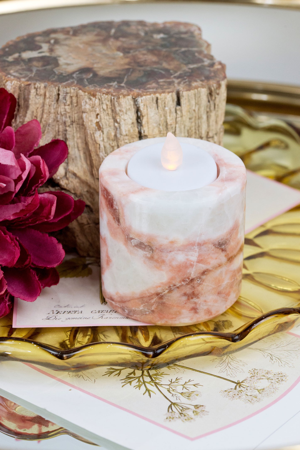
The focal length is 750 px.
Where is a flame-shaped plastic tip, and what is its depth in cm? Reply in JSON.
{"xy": [171, 153], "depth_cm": 30.9}
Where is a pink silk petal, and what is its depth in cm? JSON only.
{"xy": [41, 247], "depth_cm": 32.4}
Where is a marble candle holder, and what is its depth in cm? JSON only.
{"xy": [172, 241], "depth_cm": 30.4}
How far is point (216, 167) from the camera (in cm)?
32.0
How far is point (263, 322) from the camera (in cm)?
31.7
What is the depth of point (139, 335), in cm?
32.9
